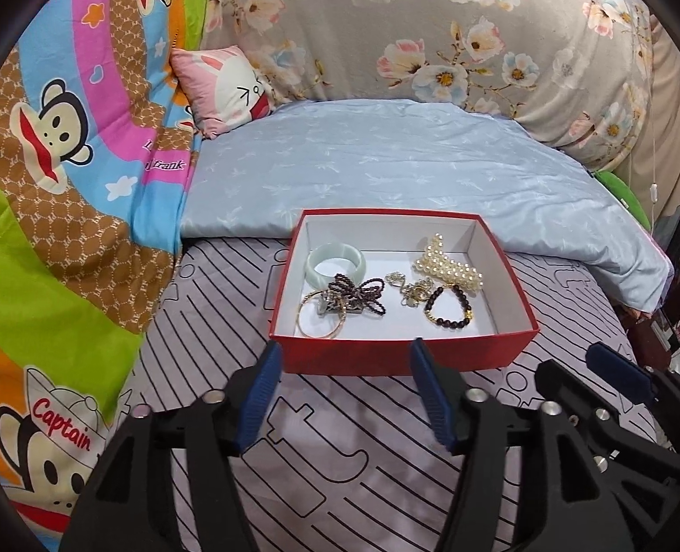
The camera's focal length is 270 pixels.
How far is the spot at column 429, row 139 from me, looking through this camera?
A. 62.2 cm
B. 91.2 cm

A. 62.2 cm

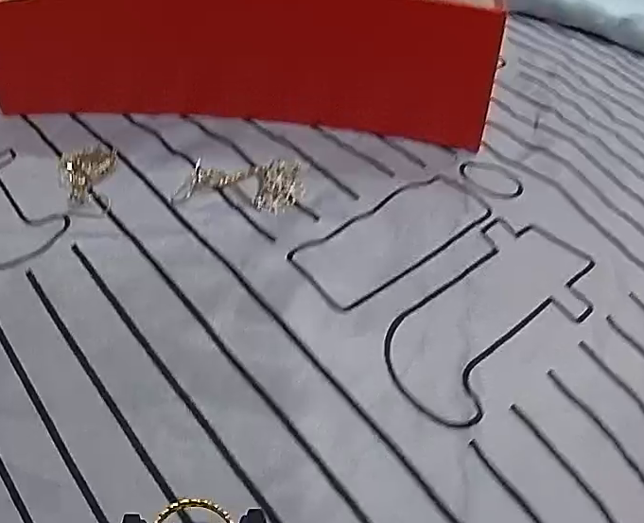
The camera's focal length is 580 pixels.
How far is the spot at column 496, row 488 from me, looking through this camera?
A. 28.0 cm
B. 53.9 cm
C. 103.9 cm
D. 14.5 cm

D. 14.5 cm

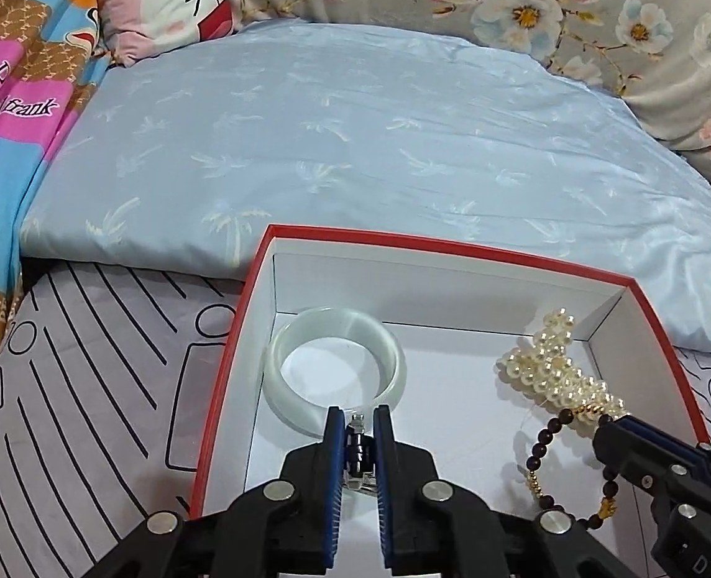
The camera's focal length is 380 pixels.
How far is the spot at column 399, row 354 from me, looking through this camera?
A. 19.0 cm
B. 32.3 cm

A. 19.0 cm

